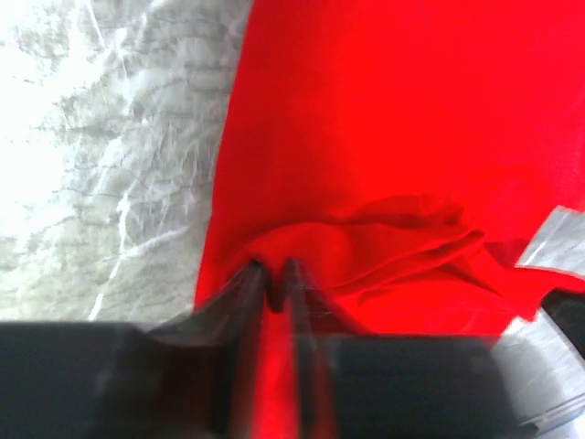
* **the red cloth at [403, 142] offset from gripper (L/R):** right: 5.9 cm
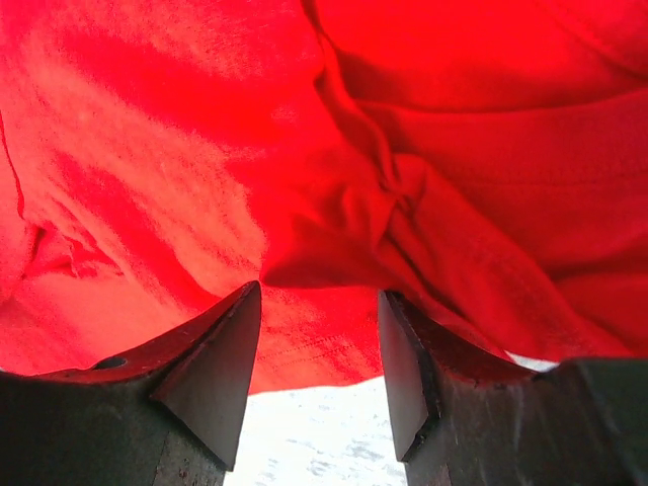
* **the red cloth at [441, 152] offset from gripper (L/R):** right: 3.8 cm
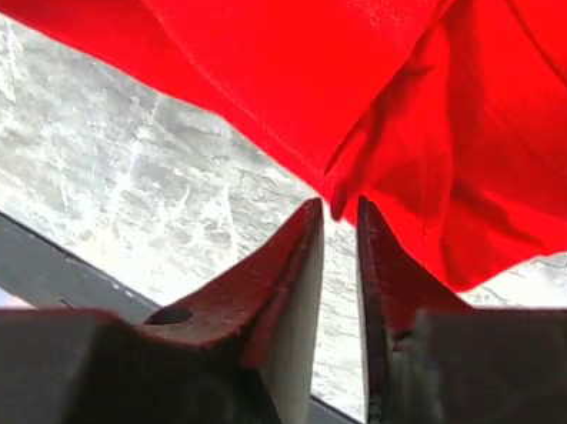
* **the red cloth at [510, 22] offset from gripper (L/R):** right: 4.0 cm
